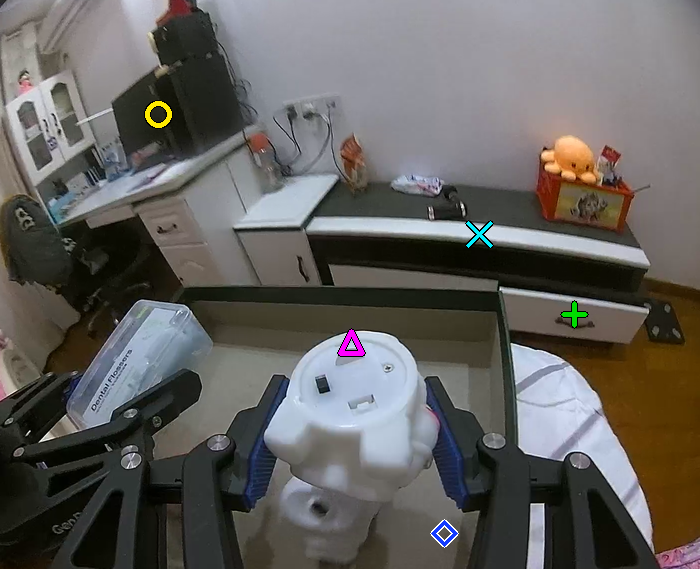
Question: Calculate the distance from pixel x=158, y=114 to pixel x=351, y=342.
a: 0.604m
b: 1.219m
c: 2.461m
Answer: b

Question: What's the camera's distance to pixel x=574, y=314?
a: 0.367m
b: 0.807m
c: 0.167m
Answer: b

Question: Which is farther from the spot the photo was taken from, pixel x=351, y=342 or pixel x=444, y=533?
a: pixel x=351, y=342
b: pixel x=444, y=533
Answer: b

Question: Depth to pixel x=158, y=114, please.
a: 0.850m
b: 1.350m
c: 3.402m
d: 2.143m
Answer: a

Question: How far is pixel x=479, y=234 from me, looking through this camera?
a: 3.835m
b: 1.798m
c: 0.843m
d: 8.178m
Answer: c

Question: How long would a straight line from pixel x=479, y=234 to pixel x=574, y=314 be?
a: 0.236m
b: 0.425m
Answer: b

